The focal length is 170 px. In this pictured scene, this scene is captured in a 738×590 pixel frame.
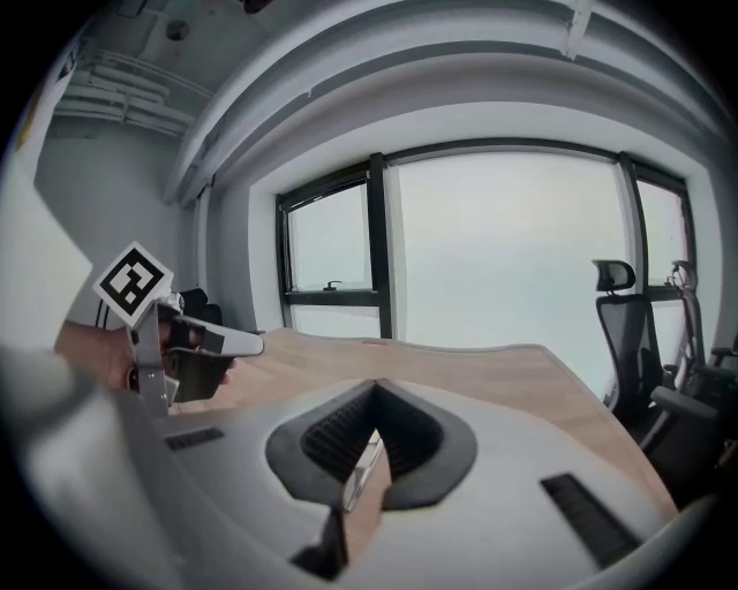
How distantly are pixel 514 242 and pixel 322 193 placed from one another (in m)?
1.288

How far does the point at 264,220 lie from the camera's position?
1.217m

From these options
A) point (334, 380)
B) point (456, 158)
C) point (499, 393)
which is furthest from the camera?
point (456, 158)

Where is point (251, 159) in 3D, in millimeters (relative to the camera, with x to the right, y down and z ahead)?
(-981, -1076, 1030)

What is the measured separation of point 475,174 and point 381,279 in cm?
83.6

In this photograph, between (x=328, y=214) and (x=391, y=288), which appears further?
(x=328, y=214)

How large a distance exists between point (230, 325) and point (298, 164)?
1.535 meters

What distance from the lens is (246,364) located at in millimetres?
556

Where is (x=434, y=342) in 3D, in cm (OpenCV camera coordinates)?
(37.7, 31.3, 102.6)

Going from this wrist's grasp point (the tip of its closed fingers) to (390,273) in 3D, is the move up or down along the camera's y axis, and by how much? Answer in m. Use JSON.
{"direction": "up", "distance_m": 0.161}

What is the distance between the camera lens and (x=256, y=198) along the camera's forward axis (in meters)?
1.129

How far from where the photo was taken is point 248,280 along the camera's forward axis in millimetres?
1136

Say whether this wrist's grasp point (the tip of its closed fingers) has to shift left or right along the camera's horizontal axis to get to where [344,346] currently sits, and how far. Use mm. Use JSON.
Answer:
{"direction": "left", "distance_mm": 119}

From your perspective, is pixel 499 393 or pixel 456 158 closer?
pixel 499 393

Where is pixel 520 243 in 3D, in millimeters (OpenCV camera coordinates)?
(799, -265, 761)

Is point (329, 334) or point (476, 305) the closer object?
point (476, 305)

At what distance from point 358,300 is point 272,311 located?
2.428 ft

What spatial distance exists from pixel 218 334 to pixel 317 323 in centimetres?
124.8

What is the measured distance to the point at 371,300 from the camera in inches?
42.58

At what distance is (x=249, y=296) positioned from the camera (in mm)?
1152

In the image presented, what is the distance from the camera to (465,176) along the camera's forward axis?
2.718ft

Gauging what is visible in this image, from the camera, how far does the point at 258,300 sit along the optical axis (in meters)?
1.182

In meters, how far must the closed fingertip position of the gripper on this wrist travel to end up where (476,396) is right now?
0.395

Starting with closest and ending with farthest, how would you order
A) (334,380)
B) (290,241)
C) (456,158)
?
(334,380) < (456,158) < (290,241)

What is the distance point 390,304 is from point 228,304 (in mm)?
1481

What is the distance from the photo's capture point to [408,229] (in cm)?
100.7

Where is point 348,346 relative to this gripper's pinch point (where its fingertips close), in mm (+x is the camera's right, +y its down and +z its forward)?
(-99, 179, 619)
